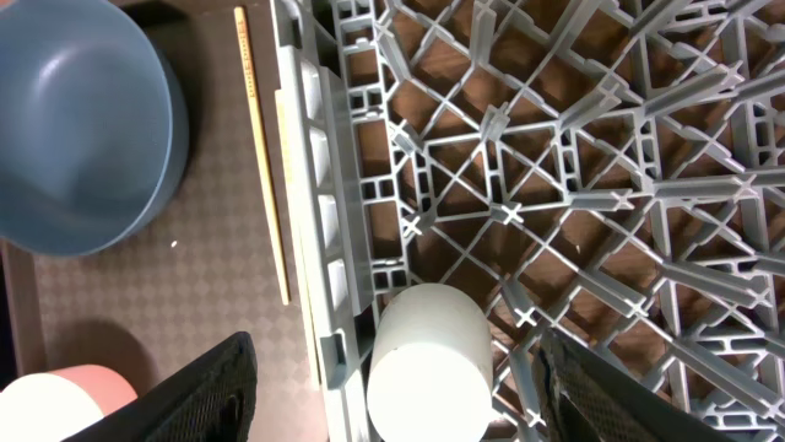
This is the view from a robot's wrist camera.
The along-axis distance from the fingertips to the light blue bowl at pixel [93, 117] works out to 28 cm.
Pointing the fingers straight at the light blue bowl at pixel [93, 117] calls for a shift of 26 cm left and 1 cm up.
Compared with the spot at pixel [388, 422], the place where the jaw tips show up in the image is higher.
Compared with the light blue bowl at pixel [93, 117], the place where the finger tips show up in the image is lower.
